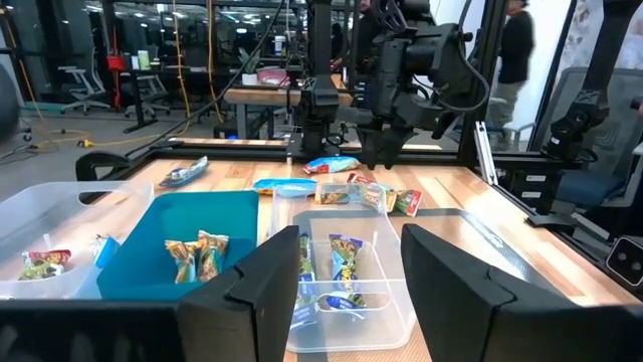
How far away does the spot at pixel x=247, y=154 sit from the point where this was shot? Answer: about 768 millimetres
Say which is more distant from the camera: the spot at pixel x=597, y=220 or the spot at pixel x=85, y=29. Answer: the spot at pixel x=85, y=29
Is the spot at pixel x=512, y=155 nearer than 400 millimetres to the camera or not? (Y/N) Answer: N
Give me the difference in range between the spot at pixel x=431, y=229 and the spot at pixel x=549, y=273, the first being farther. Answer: about 91 millimetres
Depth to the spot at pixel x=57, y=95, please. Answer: about 3993 millimetres
